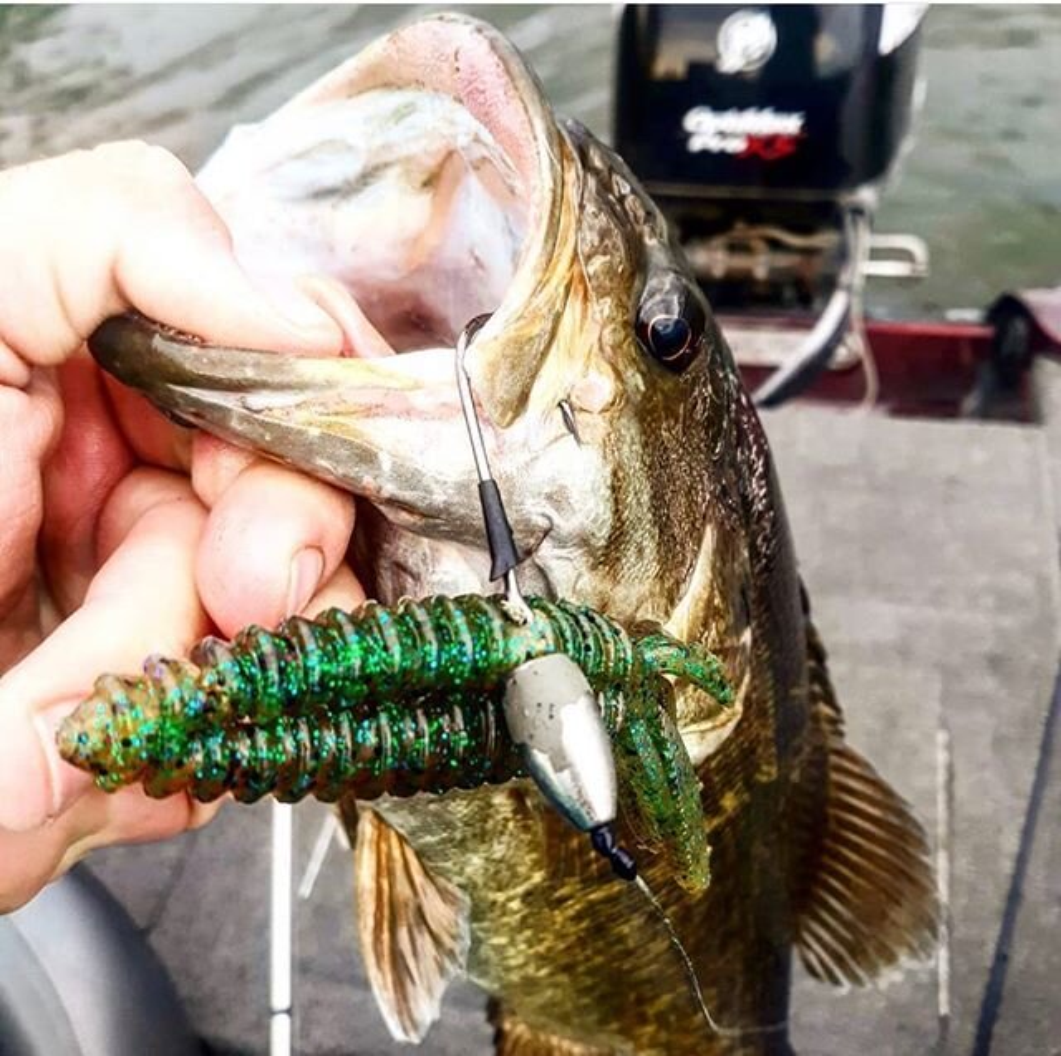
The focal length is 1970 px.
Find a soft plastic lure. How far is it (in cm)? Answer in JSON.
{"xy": [397, 710], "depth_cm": 29.9}
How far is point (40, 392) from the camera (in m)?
0.361
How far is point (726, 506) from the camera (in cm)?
40.1
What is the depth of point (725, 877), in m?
0.443
